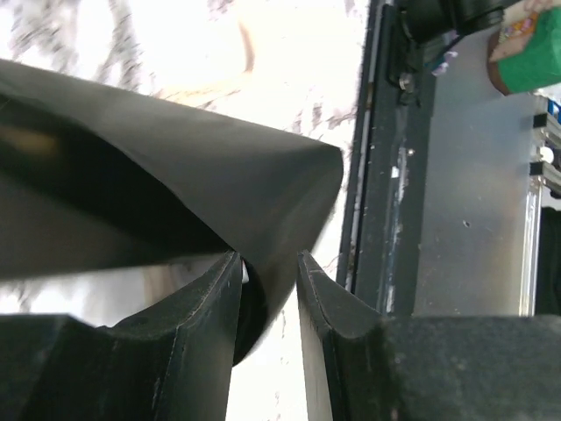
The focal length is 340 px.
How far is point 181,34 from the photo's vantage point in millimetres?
303

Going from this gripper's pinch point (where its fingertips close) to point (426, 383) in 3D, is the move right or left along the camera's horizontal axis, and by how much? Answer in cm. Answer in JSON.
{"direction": "right", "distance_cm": 1.9}

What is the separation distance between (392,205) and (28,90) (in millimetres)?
411

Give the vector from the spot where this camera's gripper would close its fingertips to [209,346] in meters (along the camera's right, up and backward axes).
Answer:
(-0.013, -0.015, 0.060)

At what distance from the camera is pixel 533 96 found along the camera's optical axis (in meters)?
0.75

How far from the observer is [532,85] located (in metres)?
0.61

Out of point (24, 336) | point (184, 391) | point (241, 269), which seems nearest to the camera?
point (24, 336)

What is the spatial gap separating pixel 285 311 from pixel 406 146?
0.29 metres

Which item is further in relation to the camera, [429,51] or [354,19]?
[429,51]

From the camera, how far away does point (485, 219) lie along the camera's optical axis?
2.054ft

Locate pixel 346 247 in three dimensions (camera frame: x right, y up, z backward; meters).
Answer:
(0.079, -0.041, -0.424)

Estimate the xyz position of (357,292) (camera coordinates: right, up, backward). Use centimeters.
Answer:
(9.4, -9.8, -43.3)

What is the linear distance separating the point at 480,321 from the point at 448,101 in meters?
0.61

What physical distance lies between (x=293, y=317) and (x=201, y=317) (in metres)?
0.31

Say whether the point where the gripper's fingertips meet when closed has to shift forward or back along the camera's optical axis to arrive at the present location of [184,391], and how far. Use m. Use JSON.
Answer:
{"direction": "back", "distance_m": 0.082}

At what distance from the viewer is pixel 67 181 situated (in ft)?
0.73

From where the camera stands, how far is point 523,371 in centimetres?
3.1

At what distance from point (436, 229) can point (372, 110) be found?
21.8cm

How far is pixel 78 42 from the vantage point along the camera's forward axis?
0.26 m

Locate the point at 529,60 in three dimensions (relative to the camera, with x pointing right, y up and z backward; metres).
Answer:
(0.423, 0.264, -0.583)

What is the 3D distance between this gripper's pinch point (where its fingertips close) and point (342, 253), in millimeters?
283

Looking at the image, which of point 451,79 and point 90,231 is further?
point 451,79

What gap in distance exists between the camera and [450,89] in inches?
22.02

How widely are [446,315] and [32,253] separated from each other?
1.820 feet

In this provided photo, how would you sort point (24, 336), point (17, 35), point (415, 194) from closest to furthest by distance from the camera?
point (24, 336) < point (17, 35) < point (415, 194)

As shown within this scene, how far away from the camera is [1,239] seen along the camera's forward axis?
0.694ft
